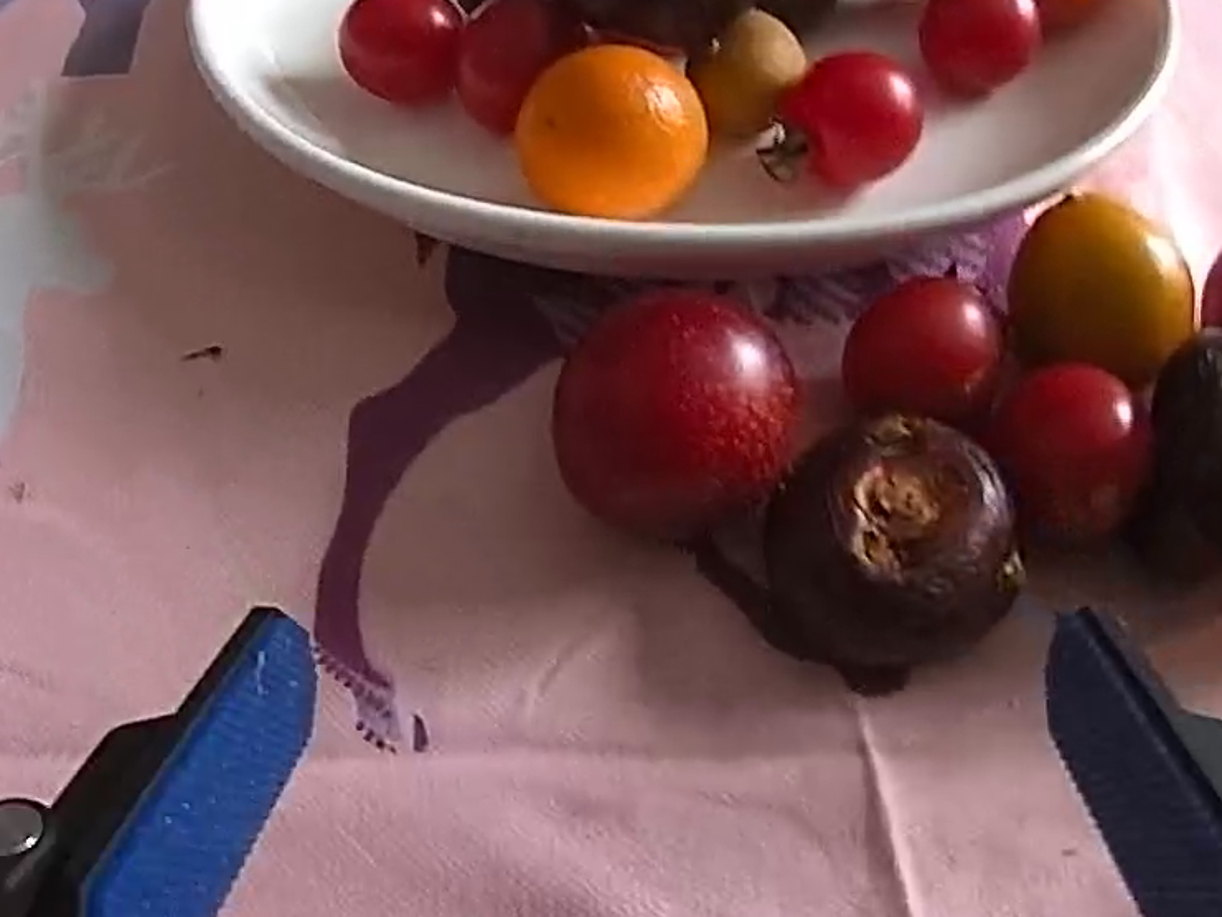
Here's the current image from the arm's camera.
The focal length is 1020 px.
From the image, the width of the speckled red fruit @ (678, 401) is estimated at 38mm.
Looking through the camera, the speckled red fruit @ (678, 401) is about 150mm away.
